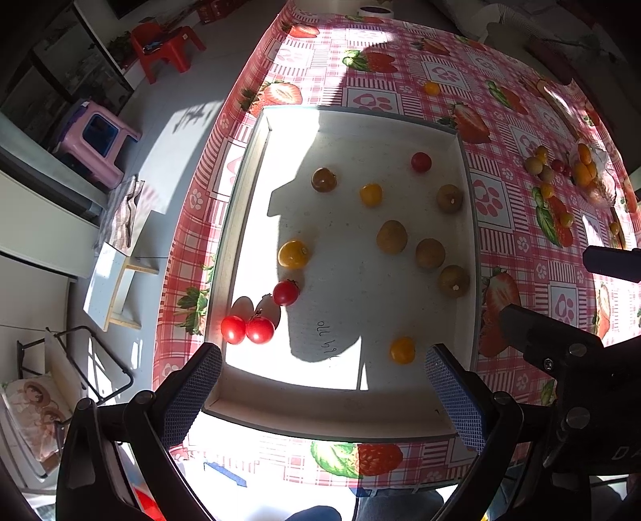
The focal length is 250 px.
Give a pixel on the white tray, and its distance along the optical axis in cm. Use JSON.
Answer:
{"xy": [236, 225], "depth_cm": 20.6}

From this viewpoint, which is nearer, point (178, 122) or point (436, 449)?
point (436, 449)

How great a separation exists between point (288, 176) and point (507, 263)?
24.2 centimetres

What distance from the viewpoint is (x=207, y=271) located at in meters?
0.204

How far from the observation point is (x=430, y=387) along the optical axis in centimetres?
18.5

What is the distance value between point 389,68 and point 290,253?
0.331 metres

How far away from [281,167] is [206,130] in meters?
1.044

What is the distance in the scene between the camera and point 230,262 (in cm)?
20.2

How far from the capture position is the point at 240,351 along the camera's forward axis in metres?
0.196

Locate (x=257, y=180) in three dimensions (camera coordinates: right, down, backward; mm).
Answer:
(-65, -92, -228)

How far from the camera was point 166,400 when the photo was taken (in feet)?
0.201

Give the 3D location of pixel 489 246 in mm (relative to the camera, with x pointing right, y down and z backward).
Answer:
(170, -28, -210)

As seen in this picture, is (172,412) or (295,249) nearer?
(172,412)

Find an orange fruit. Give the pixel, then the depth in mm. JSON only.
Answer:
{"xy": [402, 350], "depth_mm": 181}

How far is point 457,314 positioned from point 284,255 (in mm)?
158

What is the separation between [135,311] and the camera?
2.561 ft

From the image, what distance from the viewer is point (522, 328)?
3.02 inches

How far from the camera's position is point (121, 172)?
0.907 metres

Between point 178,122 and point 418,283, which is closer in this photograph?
point 418,283
